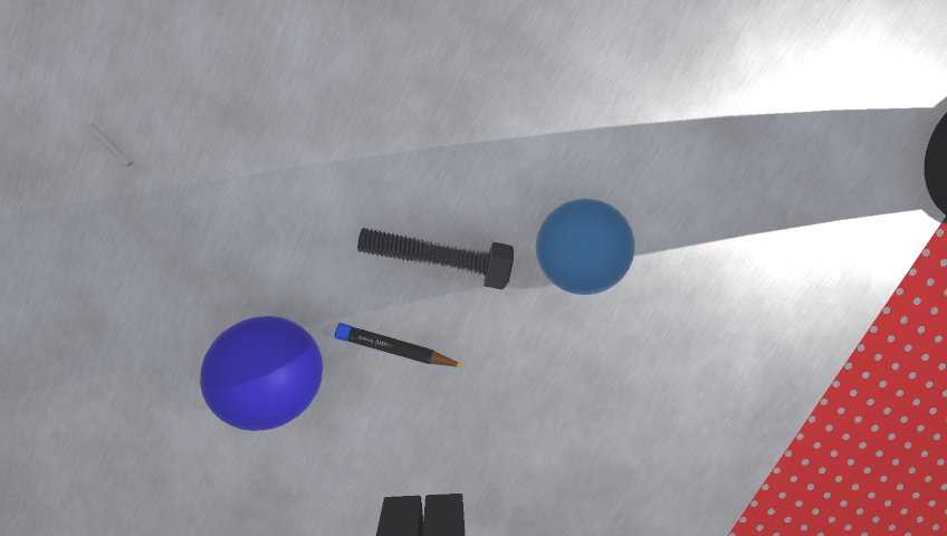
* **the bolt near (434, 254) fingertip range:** 7.7 in
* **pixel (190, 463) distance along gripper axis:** 7.2 in
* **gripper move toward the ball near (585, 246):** 3.0 in right, 0.5 in up and 6.2 in forward
